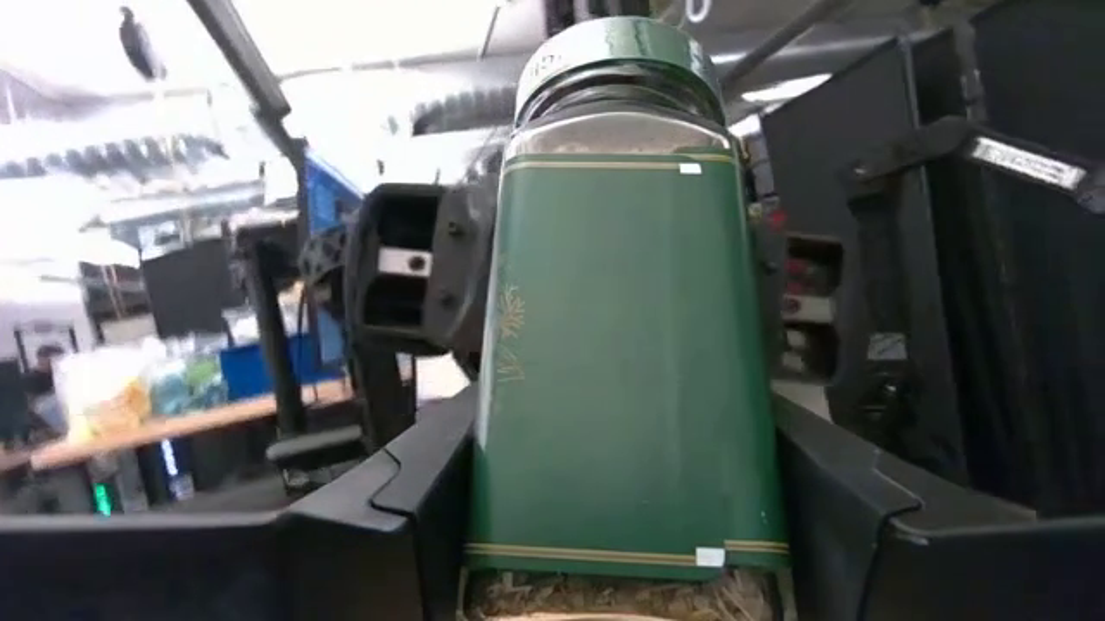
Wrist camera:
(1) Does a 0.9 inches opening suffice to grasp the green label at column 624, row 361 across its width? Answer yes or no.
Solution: no
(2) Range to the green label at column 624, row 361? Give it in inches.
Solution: 3
